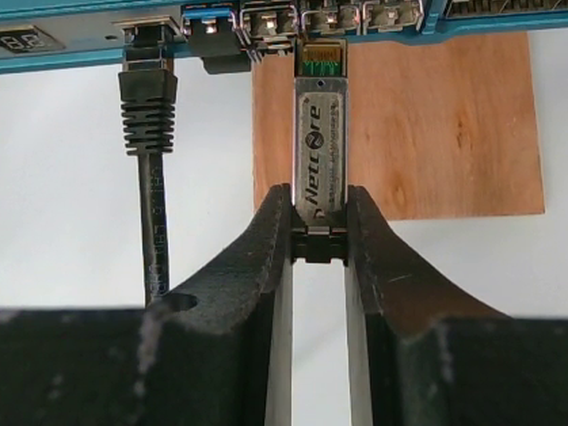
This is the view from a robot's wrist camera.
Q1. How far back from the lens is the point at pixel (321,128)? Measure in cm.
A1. 13.6 cm

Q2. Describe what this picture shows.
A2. A gripper with two dark fingers holds a silver module marked Netcore at a port on a blue-edged device, with a black cable plugged in to the left and a wooden board on the white surface below.

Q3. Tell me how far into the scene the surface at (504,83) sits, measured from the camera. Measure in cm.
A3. 41.8 cm

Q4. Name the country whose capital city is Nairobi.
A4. Kenya

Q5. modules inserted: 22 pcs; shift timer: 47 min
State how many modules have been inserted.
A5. 22 modules have been inserted.

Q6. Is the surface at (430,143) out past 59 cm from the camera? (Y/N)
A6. N

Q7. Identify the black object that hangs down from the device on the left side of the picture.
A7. It is a black network cable plugged into a port.

